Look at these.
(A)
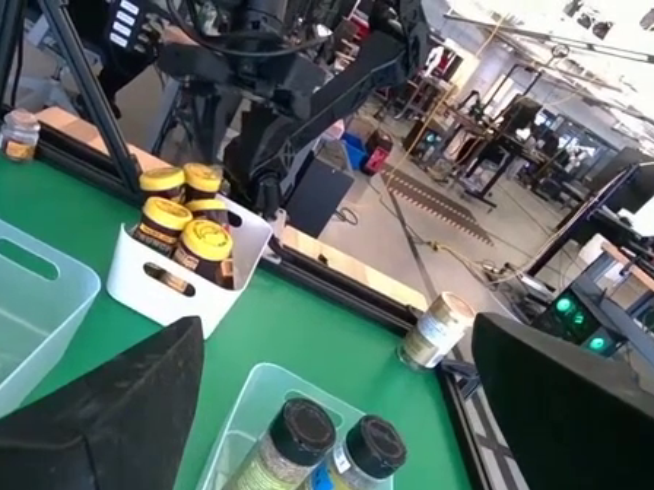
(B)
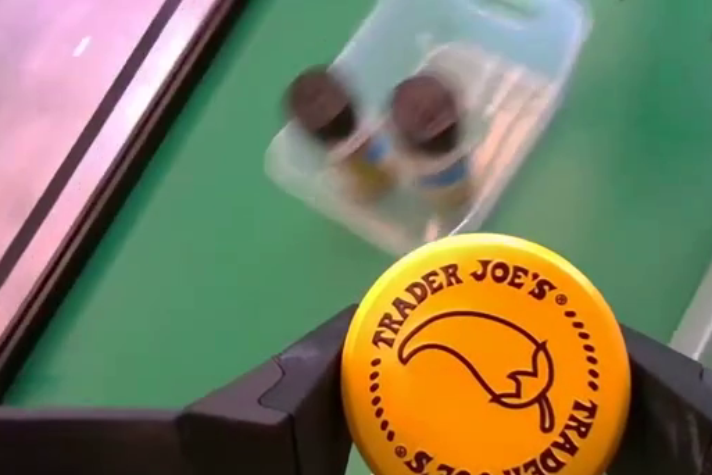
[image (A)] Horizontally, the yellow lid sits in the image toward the left.
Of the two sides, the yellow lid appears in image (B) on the right.
